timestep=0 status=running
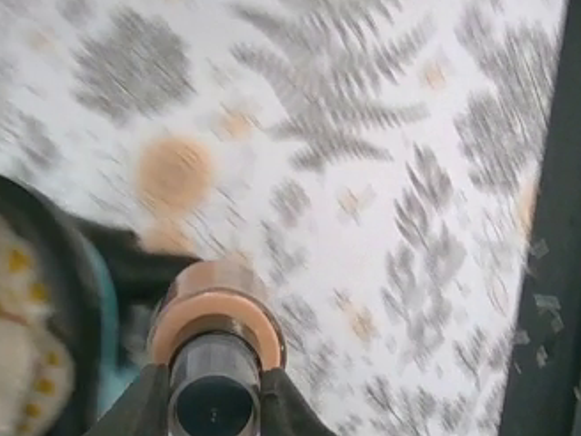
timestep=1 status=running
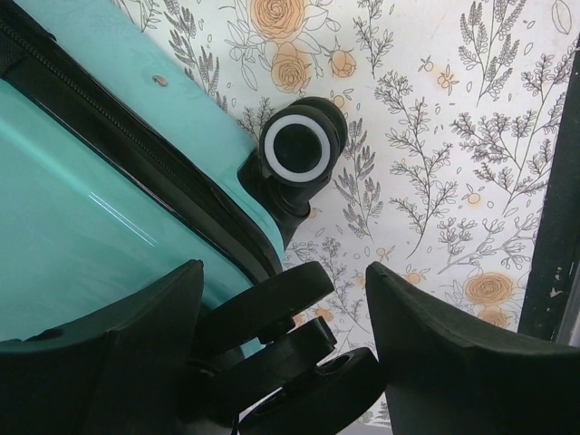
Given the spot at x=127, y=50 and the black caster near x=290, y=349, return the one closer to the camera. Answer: black caster near x=290, y=349
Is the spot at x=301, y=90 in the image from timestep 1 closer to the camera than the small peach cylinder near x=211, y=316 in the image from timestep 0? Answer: no
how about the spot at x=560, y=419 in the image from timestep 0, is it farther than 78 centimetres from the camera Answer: no
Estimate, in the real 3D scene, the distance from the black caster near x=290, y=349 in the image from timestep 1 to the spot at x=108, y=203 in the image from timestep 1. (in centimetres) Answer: 9.6
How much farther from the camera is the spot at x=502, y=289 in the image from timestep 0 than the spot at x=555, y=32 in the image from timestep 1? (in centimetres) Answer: 13.8
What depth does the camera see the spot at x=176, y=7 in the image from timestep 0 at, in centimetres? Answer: 36.2
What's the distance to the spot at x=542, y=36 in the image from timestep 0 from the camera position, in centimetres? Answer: 35.7
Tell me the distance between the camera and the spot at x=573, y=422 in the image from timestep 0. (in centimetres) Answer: 35.0
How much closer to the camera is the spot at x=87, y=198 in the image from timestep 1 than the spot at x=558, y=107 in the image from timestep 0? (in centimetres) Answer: 21.9
